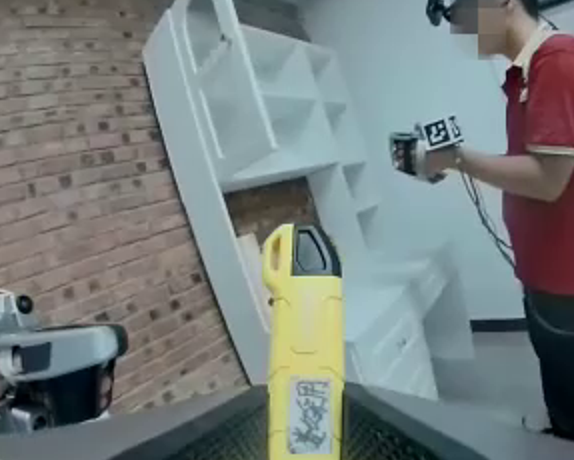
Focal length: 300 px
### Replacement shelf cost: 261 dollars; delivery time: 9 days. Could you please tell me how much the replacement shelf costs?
261 dollars

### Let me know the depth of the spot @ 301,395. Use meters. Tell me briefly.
Somewhere near 0.101 meters.

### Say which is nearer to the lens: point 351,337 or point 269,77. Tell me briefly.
Looks like point 351,337.

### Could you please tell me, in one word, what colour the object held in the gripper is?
Yellow

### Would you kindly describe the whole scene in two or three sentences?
The view is tilted and shows a room with a brick-patterned wall on the left and a white shelving and desk unit in the middle. A yellow handheld object with a black part near its tip is held in the foreground, and some grey and black equipment is at the lower left. On the right, a person in a red shirt stands wearing a headset and a device with a black-and-white marker on the hand.

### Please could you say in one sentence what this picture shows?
A gripper's camera view shows a yellow object held in front of white furniture, with a person in a red shirt standing to the right.

